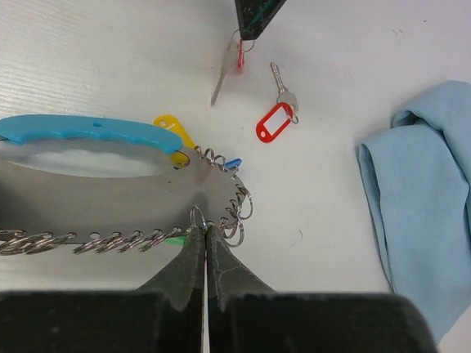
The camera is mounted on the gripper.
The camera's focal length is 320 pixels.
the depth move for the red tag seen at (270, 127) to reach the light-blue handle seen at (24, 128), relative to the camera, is closer
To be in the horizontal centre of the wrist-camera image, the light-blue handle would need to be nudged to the right.
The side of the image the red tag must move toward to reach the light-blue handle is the left.
